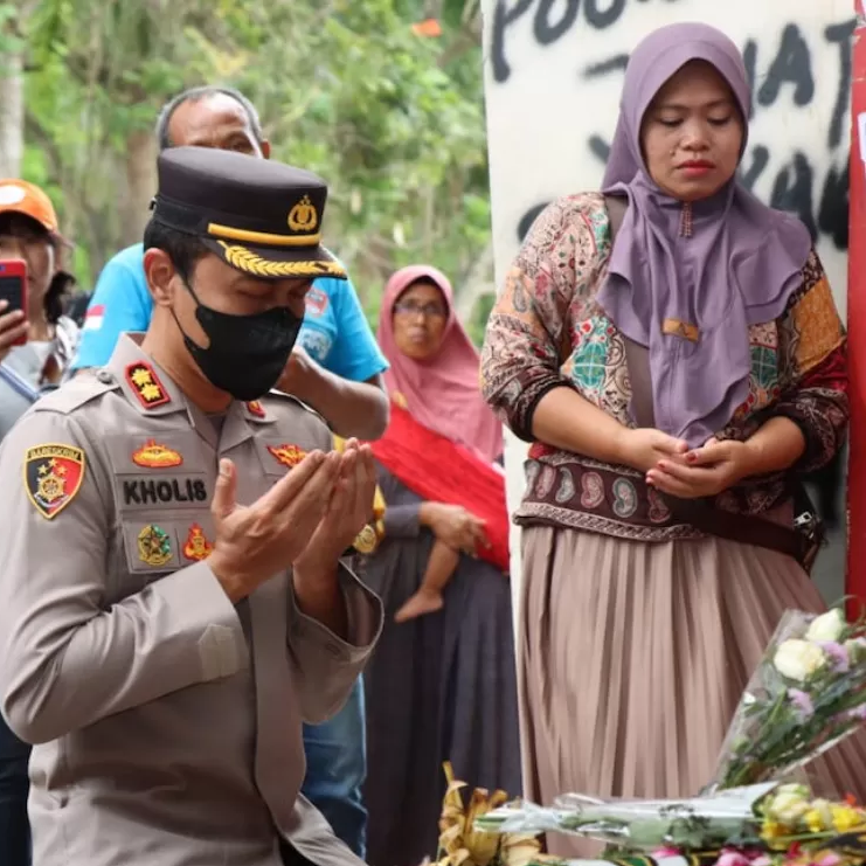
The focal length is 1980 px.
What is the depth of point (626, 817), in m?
2.574
